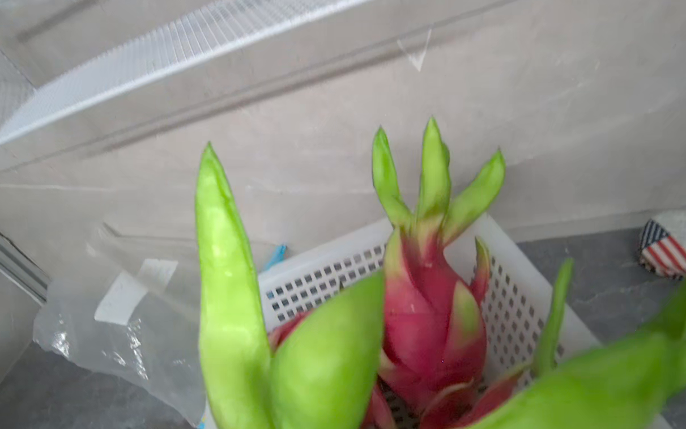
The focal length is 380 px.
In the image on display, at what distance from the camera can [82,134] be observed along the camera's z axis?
0.471 meters

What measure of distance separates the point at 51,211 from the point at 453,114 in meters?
0.606

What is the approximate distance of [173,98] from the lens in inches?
16.56

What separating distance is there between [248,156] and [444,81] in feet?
0.738

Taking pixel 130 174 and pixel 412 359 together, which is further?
pixel 130 174

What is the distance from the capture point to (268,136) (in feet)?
1.417

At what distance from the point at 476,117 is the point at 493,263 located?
0.147m

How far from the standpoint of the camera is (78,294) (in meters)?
0.458

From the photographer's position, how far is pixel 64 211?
567 mm

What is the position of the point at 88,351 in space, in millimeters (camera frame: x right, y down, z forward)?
(-310, 155, 428)

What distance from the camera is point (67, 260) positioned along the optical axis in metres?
0.656

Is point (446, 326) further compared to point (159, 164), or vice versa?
point (159, 164)

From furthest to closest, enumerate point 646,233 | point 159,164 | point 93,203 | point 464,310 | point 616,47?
point 93,203 > point 159,164 > point 646,233 > point 616,47 > point 464,310

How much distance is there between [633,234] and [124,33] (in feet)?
1.817

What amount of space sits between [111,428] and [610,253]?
589 millimetres

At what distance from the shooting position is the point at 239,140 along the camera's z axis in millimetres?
440

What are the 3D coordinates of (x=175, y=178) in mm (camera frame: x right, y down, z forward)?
(-220, -43, 490)

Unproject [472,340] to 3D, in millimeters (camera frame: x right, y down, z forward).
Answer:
(89, 83, 265)

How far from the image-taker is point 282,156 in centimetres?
44.5

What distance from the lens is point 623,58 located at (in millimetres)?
346

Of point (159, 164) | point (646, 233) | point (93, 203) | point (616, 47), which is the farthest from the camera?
point (93, 203)

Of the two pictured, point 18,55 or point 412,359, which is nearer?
point 412,359

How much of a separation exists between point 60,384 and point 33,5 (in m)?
0.449
